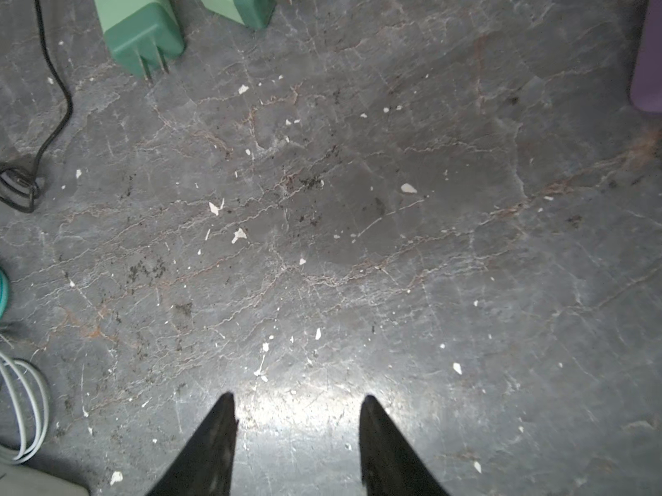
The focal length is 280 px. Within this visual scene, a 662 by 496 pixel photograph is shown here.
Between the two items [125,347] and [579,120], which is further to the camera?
[125,347]

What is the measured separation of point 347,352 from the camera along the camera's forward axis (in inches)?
7.10

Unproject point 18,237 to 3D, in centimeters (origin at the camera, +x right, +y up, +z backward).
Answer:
(-24.7, 0.8, -19.1)

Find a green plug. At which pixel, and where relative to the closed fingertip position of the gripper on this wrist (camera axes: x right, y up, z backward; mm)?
(142, 38), offset (-103, 170, -63)

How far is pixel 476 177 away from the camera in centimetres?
17.3

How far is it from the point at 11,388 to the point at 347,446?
0.845ft

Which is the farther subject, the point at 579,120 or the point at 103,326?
the point at 103,326

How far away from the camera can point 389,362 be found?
179mm

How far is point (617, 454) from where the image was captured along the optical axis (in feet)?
0.572

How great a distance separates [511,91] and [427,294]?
0.118 m

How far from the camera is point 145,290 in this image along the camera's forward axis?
0.612 ft

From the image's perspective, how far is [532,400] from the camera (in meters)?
0.176

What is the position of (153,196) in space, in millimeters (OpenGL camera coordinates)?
(-127, 34, -184)

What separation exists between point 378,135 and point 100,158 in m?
0.197

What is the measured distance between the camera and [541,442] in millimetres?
176

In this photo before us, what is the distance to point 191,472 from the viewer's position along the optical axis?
0.192ft

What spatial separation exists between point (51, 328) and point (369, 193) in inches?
10.14
